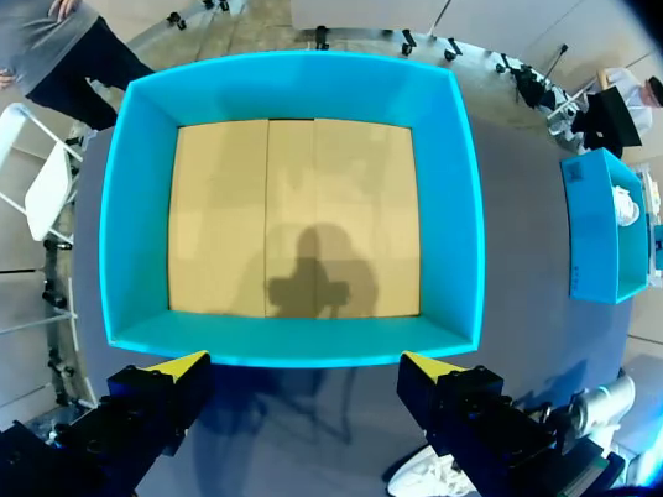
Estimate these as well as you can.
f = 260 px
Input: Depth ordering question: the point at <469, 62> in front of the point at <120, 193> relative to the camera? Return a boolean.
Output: false
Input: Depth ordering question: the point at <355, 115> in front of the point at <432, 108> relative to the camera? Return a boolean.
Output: false
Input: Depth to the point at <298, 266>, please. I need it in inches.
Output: Looks like 13.2 inches.
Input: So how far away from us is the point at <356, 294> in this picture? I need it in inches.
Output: The point at <356, 294> sits about 13.4 inches away.
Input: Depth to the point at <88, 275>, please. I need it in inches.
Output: I'd estimate 12.0 inches.
